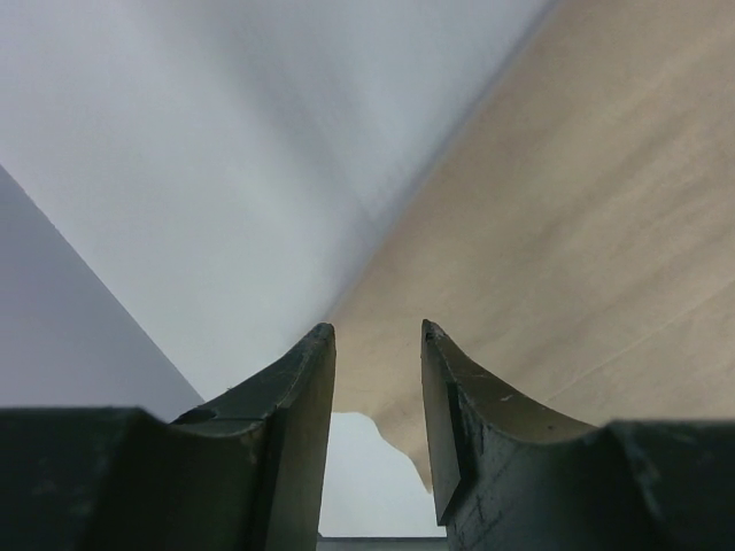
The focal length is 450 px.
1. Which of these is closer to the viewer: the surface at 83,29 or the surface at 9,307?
the surface at 83,29
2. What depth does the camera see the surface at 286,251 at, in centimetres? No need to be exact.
roughly 21 centimetres
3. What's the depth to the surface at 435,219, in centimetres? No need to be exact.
roughly 18 centimetres
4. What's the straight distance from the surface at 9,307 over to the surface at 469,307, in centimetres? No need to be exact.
roughly 27 centimetres
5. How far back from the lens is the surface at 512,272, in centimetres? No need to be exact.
roughly 19 centimetres
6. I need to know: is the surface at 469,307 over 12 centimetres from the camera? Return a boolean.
true
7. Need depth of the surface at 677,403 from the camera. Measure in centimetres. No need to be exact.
roughly 20 centimetres
